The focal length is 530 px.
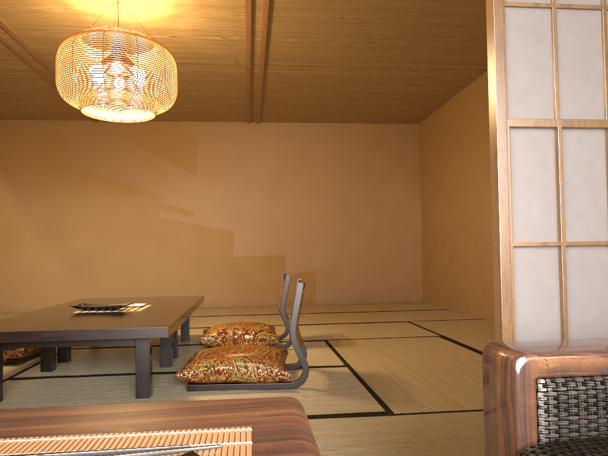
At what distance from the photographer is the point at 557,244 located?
4.18 feet

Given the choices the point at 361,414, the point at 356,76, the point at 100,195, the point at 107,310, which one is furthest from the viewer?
the point at 100,195

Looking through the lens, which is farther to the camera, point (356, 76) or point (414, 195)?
point (414, 195)

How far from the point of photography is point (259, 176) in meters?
7.14

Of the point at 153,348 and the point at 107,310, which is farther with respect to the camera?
the point at 153,348

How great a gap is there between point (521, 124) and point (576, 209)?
1550 mm

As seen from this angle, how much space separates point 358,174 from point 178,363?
14.8 ft

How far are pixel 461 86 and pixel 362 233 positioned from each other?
2.38m

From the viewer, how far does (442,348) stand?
12.4ft

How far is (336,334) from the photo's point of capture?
4522 millimetres

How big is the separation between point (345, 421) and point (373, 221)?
5284mm

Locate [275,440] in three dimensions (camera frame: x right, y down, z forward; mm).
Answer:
(-29, 204, 530)

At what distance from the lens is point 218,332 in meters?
3.78

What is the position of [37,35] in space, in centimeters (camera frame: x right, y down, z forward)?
(-216, -165, 427)

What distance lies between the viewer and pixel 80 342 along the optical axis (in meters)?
2.57

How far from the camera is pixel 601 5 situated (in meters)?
1.32

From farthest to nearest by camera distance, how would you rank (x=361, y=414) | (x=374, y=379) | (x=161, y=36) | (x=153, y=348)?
1. (x=161, y=36)
2. (x=153, y=348)
3. (x=374, y=379)
4. (x=361, y=414)

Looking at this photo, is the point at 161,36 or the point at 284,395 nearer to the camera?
the point at 284,395

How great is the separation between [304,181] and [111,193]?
2563 mm

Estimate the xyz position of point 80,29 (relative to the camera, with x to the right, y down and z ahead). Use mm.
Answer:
(-1776, -1657, 4182)

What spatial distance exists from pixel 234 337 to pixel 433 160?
4141mm

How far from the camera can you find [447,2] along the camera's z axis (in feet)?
12.5

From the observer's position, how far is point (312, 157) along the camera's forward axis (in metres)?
7.23
